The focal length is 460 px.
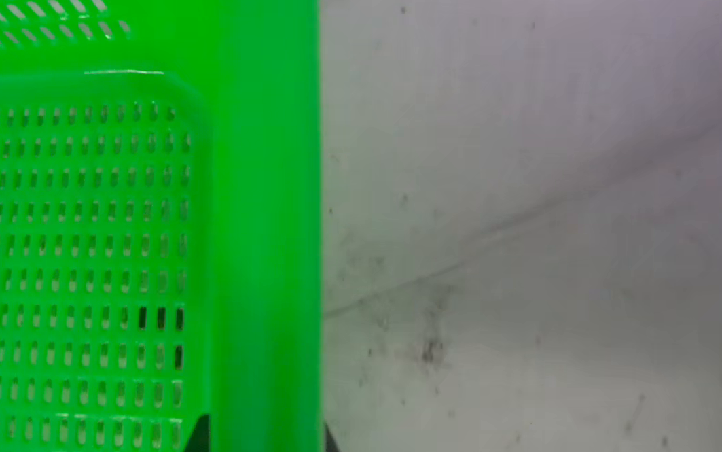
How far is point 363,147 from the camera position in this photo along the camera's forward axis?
16.0 cm

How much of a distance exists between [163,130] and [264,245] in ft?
0.342

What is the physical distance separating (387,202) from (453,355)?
49mm

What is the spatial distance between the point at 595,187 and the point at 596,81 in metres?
0.032

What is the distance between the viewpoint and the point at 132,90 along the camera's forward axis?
0.145 meters

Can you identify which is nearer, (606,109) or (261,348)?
(261,348)

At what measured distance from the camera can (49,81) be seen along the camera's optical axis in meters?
0.144

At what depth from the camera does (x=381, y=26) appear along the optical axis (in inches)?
6.40

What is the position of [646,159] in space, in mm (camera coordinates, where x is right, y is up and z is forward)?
(84, 21, 163)

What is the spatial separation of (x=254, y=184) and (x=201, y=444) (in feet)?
0.154

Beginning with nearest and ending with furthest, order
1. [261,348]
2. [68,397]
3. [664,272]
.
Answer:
[261,348], [68,397], [664,272]

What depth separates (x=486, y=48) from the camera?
0.535 feet

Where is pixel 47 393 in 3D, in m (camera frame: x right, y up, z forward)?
(-0.104, -0.053, 0.139)

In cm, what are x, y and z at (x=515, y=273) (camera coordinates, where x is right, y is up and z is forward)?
(4.5, -1.3, 16.0)

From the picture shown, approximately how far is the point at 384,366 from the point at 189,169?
88mm

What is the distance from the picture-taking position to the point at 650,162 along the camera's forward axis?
0.535ft

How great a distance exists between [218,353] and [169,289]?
0.090 m

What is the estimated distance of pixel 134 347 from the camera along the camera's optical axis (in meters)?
0.141

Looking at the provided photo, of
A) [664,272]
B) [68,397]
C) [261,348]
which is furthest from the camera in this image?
[664,272]

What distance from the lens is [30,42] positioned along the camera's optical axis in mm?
131

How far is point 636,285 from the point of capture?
0.529 feet

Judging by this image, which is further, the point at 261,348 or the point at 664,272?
the point at 664,272

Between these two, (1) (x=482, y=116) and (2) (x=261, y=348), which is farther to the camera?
(1) (x=482, y=116)
